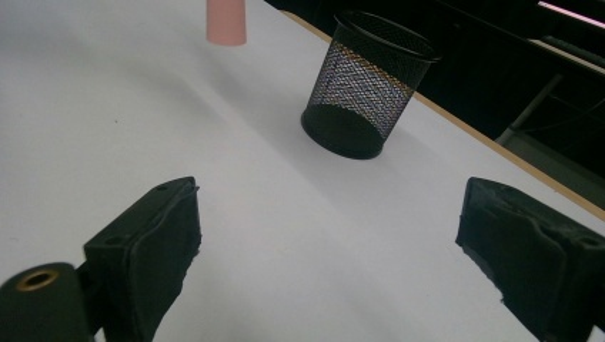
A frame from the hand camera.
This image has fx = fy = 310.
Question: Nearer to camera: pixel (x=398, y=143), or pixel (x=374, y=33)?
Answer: pixel (x=374, y=33)

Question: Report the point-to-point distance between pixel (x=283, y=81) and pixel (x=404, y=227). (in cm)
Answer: 21.0

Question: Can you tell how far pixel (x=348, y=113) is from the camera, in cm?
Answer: 25.2

